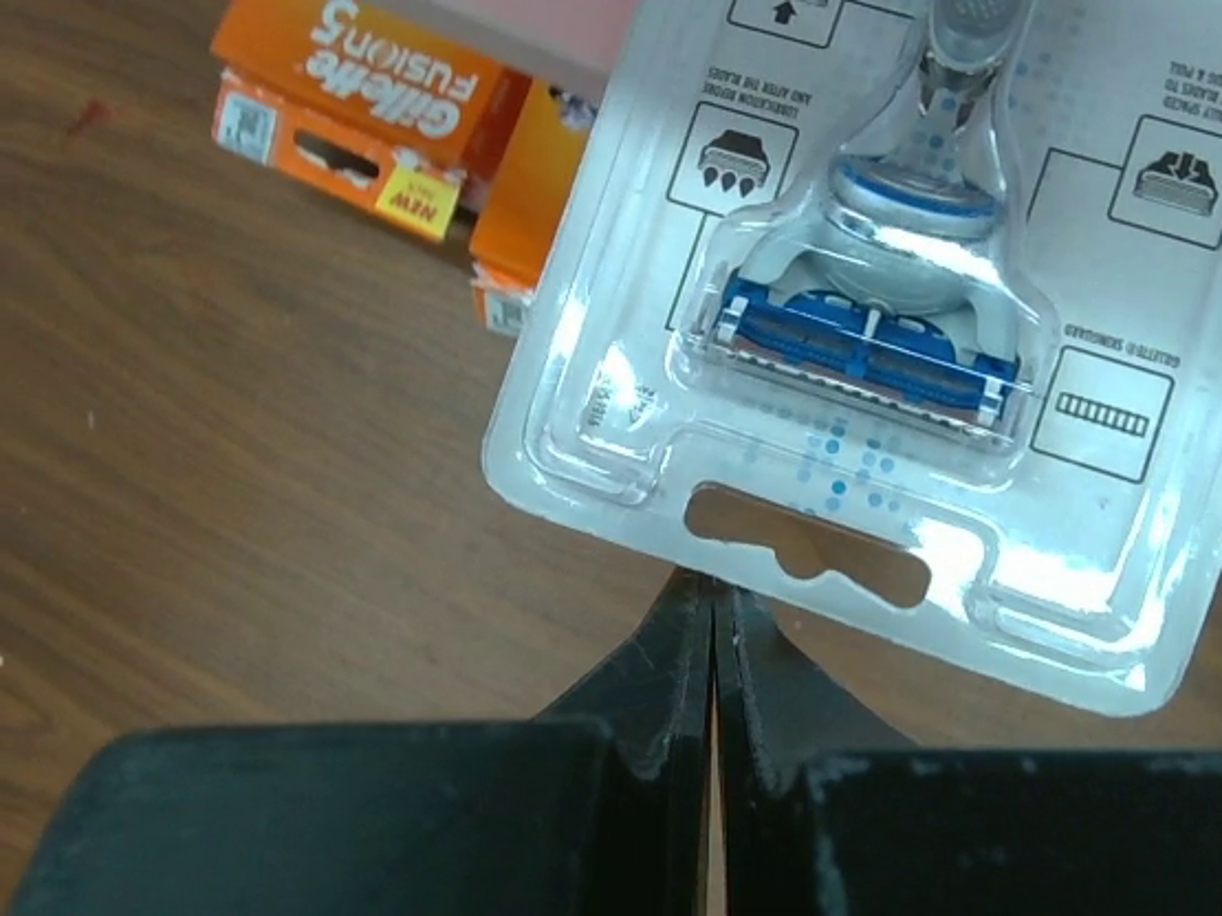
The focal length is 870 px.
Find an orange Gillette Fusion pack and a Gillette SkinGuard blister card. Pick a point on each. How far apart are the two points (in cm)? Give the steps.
Orange Gillette Fusion pack: pixel (344, 97), depth: about 28.9 cm
Gillette SkinGuard blister card: pixel (932, 265), depth: about 11.5 cm
Difference in the image plane: about 18.4 cm
Depth difference = 28.9 - 11.5 = 17.4 cm
Total distance = sqrt(difference in the image plane^2 + depth difference^2) = sqrt(18.4^2 + 17.4^2) = 25.3 cm
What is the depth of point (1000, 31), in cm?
11.0
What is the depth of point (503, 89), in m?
0.285
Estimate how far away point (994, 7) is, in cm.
11.0
